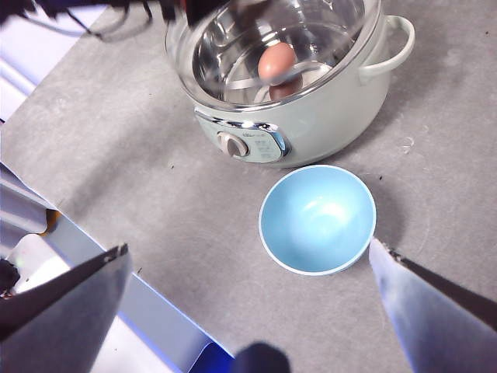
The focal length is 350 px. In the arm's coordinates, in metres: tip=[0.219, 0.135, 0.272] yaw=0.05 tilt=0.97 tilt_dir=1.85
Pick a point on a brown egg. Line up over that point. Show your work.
Brown egg: at (276, 60)
Spot straight below the gripper: (334, 347)
Error right in the image ~ -0.023 m
Error up in the image ~ 0.310 m
Image right, in the arm's axes = (cos(yaw), sin(yaw)) = (cos(0.05), sin(0.05)) = (0.999, 0.050)
Image up, in the arm's axes = (-sin(yaw), cos(yaw)) = (-0.050, 0.999)
Move = error right * image right + error up * image up = -0.023 * (0.999, 0.050) + 0.310 * (-0.050, 0.999) = (-0.038, 0.309) m
New position = tip + move = (0.219, 0.135) + (-0.038, 0.309) = (0.181, 0.444) m
Length of the move = sqrt((-0.038)**2 + 0.309**2) = 0.311 m
Lined up before moving (within 0.02 m)? 0.311 >= 0.02, so no
